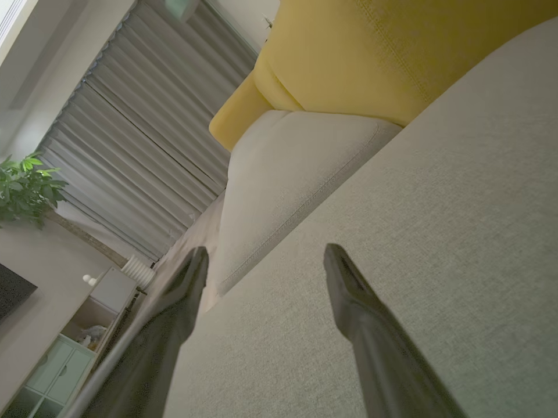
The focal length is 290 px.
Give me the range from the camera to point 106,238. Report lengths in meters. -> 3.61
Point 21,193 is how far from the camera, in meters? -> 2.69
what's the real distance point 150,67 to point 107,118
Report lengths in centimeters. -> 78
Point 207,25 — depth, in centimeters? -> 321
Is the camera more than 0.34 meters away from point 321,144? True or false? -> true
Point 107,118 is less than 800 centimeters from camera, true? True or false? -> true
